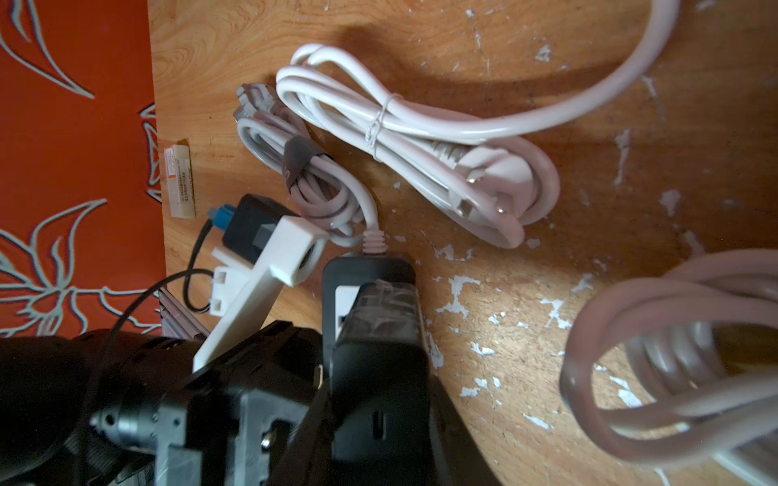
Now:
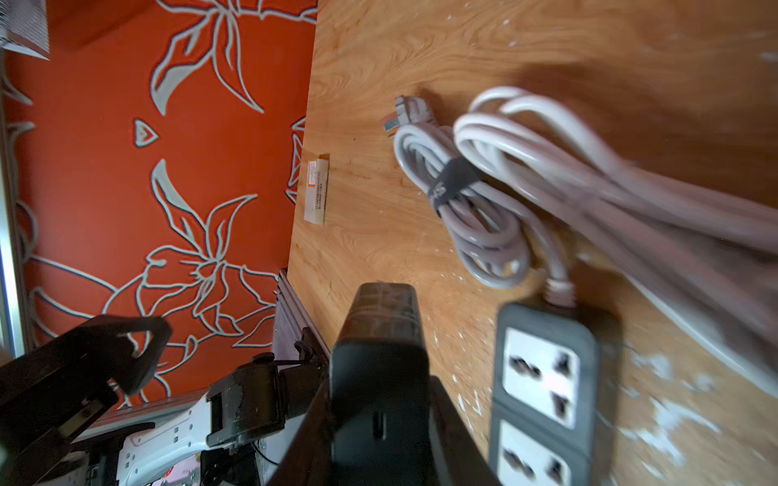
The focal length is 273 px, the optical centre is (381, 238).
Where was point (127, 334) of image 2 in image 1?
out of view
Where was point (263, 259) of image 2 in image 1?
[132, 274]
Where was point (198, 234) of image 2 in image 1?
[20, 260]
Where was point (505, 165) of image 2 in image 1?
[321, 112]
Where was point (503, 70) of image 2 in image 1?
[324, 33]
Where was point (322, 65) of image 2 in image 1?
[162, 38]
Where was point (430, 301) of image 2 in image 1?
hidden
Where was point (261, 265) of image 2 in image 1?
[131, 283]
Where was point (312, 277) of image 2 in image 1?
[194, 278]
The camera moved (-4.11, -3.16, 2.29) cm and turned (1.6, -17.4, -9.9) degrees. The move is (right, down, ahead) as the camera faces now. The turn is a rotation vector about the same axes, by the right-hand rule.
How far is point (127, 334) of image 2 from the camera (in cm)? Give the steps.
In image 1: out of view, so can't triangulate
Depth by eye ≈ 22.7 cm
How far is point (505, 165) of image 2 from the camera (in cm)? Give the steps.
In image 1: (321, 112)
Lens distortion: small, but non-square pixels can throw off triangulation
Depth by eye ≈ 15.4 cm
